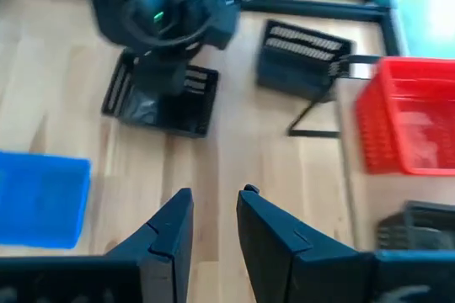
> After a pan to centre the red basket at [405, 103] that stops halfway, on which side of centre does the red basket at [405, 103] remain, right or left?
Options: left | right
right
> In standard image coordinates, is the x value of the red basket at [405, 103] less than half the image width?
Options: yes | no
no
